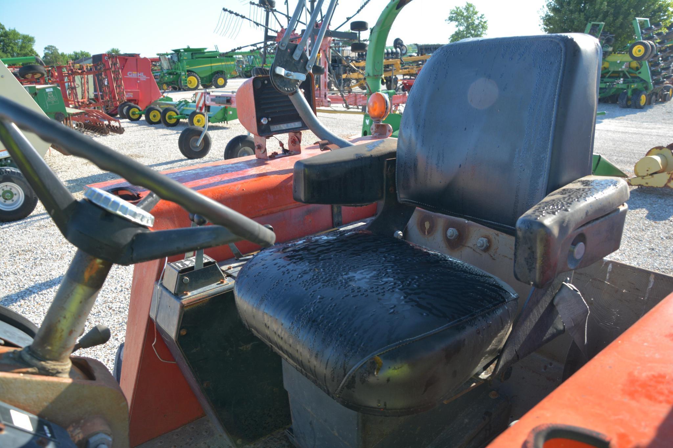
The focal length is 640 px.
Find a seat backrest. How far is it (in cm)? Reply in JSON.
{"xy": [498, 126], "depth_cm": 138.6}
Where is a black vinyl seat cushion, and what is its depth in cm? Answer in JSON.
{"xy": [375, 317], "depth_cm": 112.5}
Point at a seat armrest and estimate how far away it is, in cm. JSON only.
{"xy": [569, 228], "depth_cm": 106.9}
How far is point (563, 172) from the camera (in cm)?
128.8
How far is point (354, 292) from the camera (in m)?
1.20
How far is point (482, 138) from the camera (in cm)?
141.6
